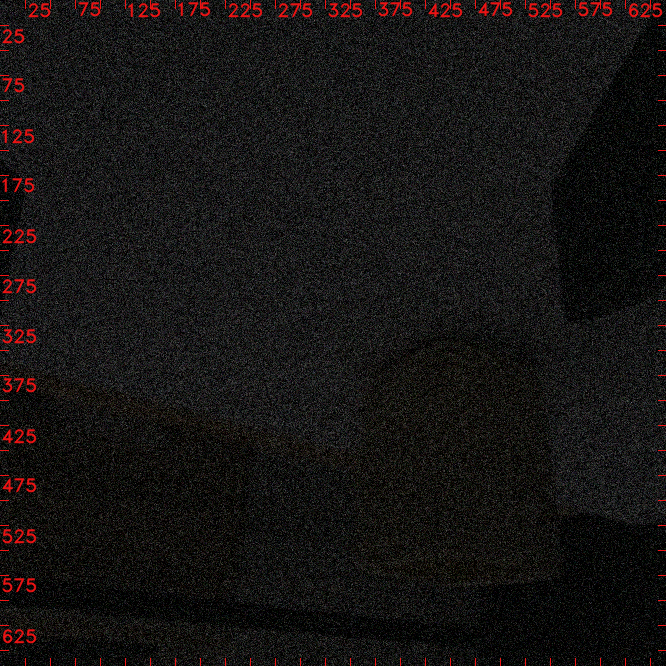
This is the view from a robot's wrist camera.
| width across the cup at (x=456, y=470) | 3.9 inches |
